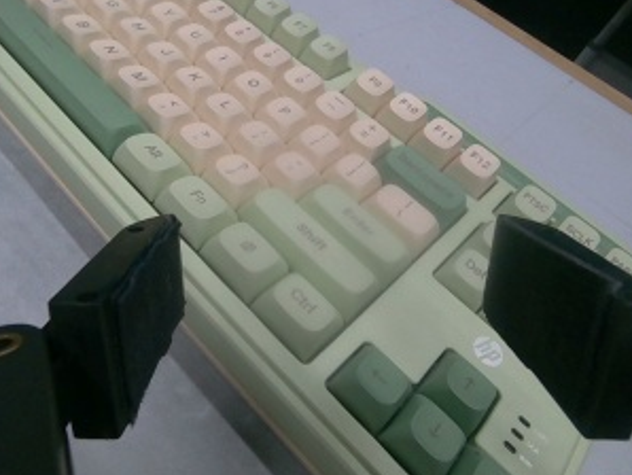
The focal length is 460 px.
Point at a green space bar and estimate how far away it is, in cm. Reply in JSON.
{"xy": [75, 88], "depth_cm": 16.3}
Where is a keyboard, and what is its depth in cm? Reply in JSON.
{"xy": [198, 109], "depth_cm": 17.6}
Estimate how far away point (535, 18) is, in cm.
148.7
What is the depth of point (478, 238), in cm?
16.7
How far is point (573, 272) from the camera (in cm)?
7.5
